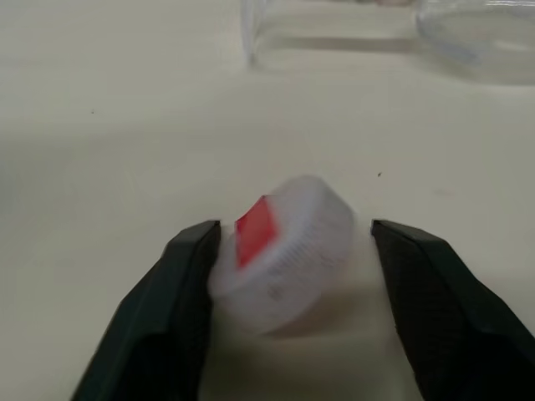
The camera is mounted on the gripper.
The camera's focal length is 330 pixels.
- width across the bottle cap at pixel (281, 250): 27mm
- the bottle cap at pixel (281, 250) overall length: 42mm
